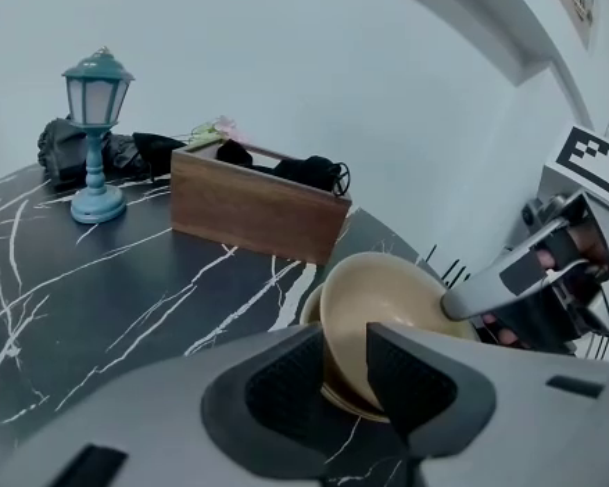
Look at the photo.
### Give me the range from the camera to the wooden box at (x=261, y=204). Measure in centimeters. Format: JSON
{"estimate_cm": 22.2}

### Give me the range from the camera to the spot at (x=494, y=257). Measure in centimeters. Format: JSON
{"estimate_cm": 81.7}

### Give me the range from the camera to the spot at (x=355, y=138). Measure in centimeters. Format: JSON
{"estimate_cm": 53.6}

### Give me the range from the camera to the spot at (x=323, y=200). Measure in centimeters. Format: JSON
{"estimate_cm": 21.7}

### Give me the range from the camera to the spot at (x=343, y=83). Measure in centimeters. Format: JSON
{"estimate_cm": 44.8}

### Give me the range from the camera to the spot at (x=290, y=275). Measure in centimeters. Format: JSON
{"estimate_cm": 24.1}

